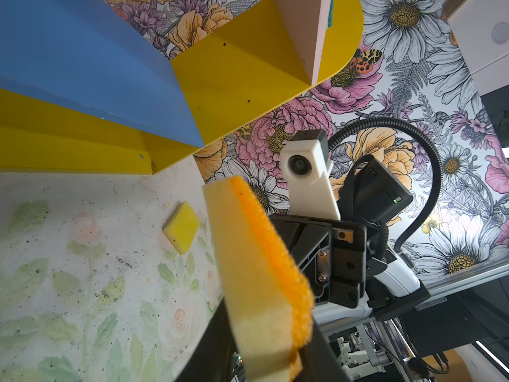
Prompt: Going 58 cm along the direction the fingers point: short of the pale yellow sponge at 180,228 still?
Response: No.

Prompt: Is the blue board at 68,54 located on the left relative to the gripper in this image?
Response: Yes.

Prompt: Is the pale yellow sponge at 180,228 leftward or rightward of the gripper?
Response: Left.

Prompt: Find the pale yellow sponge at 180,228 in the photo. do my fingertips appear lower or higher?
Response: Lower.

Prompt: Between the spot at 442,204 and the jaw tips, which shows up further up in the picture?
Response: The spot at 442,204.

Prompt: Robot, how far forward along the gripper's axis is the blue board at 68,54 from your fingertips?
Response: Roughly 18.8 cm.

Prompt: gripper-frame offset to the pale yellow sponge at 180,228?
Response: 18.1 cm to the left, then 21.3 cm down, then 33.1 cm forward.

